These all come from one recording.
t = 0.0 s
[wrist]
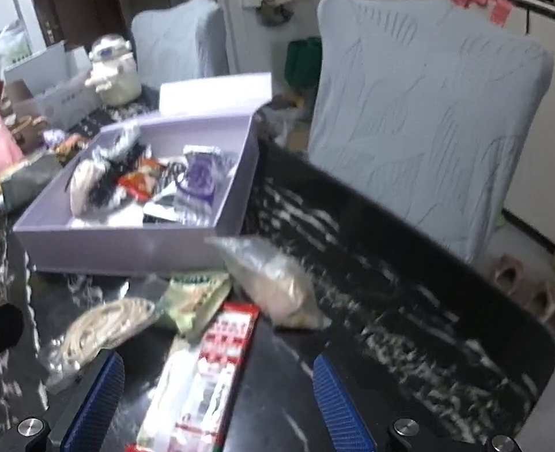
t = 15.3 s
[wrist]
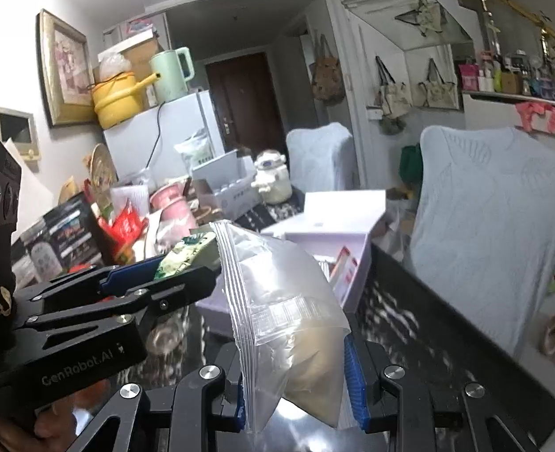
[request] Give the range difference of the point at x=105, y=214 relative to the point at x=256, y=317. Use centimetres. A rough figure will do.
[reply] My estimate is 63 centimeters.
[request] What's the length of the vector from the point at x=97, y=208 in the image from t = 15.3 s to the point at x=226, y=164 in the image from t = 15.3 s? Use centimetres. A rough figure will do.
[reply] approx 43 centimeters
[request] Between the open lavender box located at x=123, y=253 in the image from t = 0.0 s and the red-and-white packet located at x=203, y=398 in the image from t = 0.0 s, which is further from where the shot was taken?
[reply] I'd go with the open lavender box.
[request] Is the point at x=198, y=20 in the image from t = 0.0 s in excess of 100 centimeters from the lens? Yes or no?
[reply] no
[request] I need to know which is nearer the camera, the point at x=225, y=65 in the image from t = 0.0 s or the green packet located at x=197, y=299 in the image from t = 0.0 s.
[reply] Should be the green packet located at x=197, y=299 in the image from t = 0.0 s.
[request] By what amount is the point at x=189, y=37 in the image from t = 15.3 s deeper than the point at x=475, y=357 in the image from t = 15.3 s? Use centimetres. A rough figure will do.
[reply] Something like 203 centimeters.
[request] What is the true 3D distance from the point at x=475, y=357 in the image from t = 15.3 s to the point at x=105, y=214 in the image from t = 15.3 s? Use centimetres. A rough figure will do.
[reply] Around 93 centimeters, point to point.
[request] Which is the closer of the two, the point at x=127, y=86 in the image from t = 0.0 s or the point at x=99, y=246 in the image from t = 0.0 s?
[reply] The point at x=99, y=246 in the image from t = 0.0 s is in front.
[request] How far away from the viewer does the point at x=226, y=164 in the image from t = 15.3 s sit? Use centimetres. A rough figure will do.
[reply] About 86 centimeters from the camera.
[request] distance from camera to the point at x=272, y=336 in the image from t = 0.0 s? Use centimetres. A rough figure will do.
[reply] 25 centimeters, roughly.
